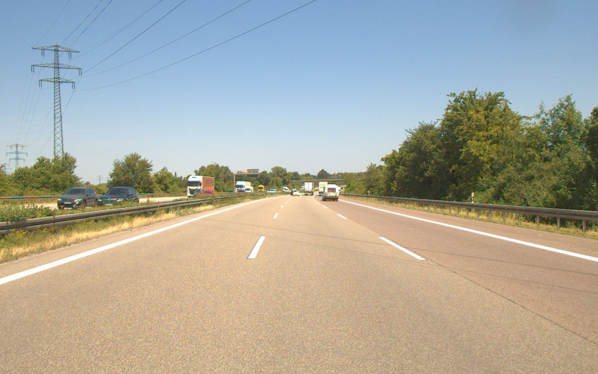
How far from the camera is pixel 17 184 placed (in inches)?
2626

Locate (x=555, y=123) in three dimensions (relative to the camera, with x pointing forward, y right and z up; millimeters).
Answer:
(36834, 16102, 3785)

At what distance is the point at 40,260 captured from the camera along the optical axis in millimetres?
12346

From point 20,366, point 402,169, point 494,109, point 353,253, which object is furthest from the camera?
point 402,169

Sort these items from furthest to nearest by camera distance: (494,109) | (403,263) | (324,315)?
(494,109) > (403,263) > (324,315)

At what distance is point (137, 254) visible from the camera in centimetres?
1329

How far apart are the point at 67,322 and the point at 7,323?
68 cm

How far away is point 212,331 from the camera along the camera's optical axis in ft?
20.3

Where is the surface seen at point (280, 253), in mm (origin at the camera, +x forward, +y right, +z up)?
(13470, -438, -1465)

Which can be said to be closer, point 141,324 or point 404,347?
point 404,347

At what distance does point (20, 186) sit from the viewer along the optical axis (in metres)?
67.6

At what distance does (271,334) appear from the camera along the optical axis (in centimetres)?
612

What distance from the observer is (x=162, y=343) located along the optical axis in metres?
5.75

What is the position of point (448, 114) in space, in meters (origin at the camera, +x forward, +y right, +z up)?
(50.97, 12.97, 6.02)

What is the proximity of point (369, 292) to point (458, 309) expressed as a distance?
152 centimetres

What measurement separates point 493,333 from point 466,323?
441mm

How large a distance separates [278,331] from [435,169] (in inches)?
2052

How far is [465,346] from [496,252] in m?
8.90

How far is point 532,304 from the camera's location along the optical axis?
7747mm

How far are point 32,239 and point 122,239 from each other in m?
2.63

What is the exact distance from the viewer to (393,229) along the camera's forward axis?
2150 cm

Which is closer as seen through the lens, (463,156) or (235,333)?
(235,333)

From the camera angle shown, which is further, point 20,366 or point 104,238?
point 104,238
